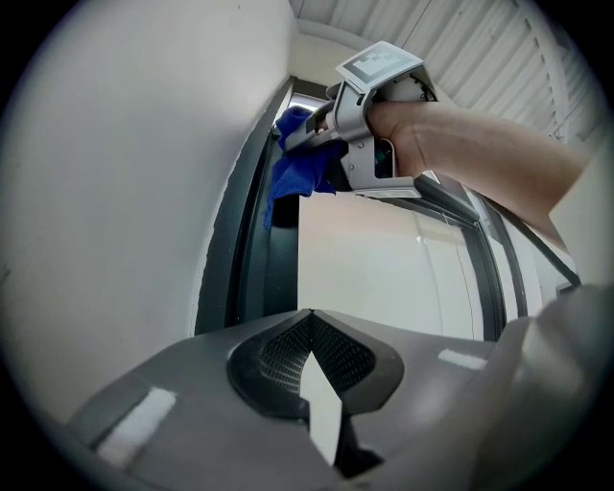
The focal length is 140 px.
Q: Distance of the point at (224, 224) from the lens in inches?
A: Approximately 5.5 in.
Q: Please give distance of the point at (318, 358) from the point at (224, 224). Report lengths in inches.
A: 5.9 in or so.
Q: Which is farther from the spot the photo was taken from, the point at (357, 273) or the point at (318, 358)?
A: The point at (357, 273), it's more distant.
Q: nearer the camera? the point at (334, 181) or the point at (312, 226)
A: The point at (334, 181) sits closer.
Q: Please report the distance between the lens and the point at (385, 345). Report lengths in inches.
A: 2.2 in, roughly.
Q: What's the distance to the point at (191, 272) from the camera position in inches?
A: 4.3 in.
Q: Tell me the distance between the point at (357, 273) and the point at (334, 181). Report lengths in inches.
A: I get 6.8 in.
